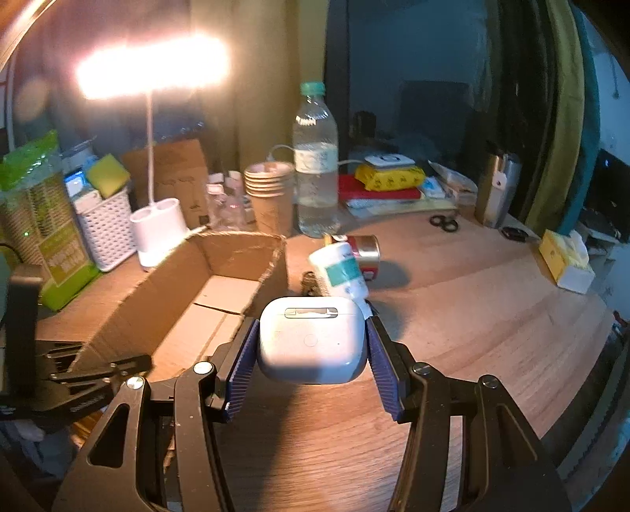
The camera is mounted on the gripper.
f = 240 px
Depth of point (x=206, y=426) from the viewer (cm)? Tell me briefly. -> Maybe 4.9 cm.
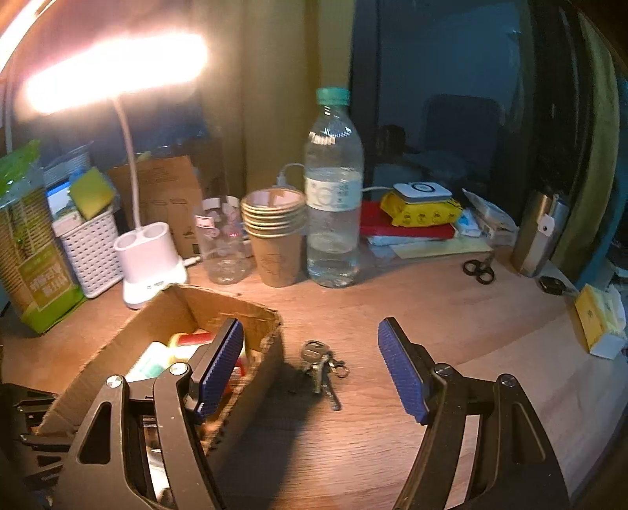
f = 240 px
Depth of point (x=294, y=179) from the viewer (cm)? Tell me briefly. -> Maybe 40.4 cm.
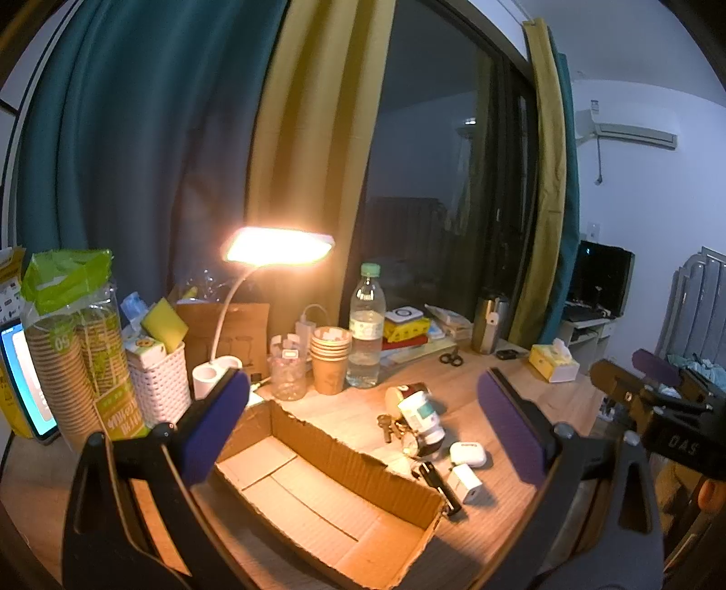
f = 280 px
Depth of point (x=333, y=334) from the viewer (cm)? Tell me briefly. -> Maybe 48.0 cm.
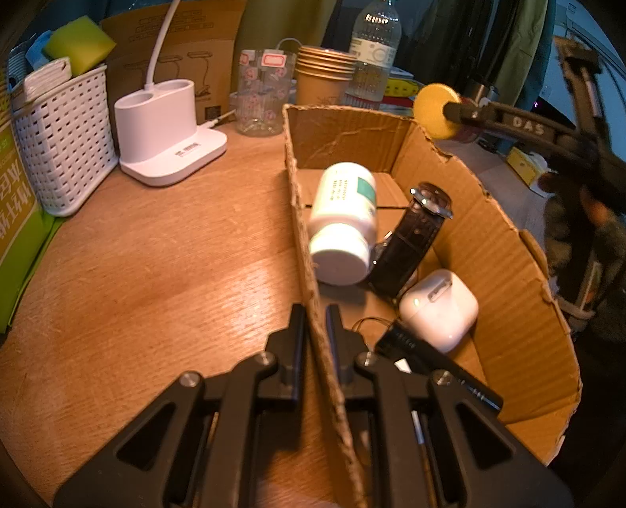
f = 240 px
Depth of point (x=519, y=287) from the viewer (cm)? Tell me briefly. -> Maybe 10.5 cm.
